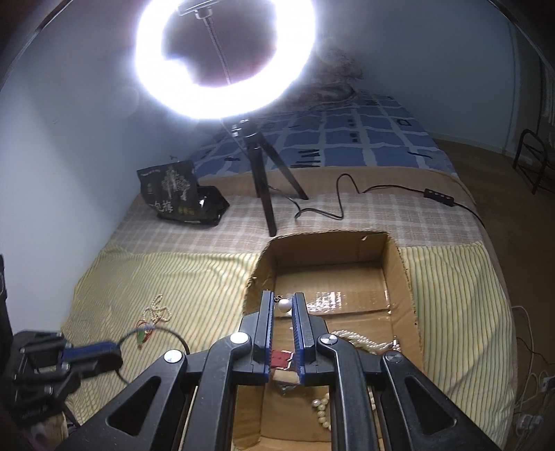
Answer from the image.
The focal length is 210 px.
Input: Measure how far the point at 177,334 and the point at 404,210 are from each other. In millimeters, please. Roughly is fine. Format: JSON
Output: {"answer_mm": 446}
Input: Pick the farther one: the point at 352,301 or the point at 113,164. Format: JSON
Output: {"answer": "point at 113,164"}
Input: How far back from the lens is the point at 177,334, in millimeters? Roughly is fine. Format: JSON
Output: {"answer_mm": 286}
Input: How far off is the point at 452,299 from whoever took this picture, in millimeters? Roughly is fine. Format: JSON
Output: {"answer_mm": 215}
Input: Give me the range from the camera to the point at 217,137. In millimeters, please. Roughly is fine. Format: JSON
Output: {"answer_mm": 956}
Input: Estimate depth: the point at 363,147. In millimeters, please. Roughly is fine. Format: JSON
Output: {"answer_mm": 565}
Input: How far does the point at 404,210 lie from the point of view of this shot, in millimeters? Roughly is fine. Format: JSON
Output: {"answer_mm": 347}
